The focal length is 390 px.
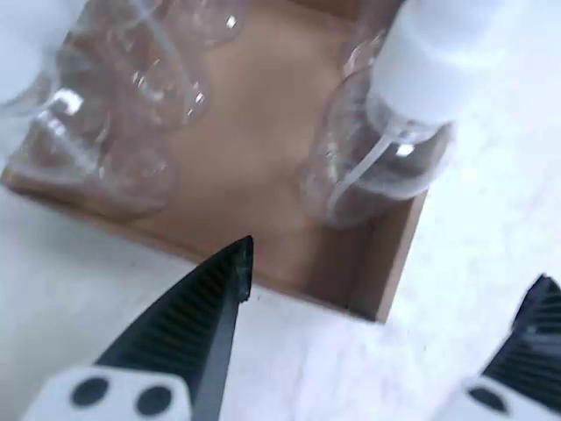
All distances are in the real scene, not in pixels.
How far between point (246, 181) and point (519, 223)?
14.4 centimetres

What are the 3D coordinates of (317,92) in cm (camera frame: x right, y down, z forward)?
(1.6, -6.4, 21.4)

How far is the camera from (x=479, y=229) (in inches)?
8.14

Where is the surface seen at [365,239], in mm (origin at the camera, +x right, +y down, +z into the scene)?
(39, 14, 199)

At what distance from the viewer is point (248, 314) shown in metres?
0.19

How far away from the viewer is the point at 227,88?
212 millimetres

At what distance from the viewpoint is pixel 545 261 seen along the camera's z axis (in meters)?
0.20

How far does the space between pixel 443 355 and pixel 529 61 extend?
0.574ft

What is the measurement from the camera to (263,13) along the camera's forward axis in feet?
0.72

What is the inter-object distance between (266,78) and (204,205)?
77 millimetres

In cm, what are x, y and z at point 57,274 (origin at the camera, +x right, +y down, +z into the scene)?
(-11.3, 3.1, 19.6)

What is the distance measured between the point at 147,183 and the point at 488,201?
0.18 meters

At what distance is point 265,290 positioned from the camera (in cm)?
19.6

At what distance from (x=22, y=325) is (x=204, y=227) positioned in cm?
9.8

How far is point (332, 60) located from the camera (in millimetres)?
218

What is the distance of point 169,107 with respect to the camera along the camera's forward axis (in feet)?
0.68

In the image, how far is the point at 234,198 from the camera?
20.2 centimetres

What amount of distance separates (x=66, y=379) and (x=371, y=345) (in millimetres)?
148
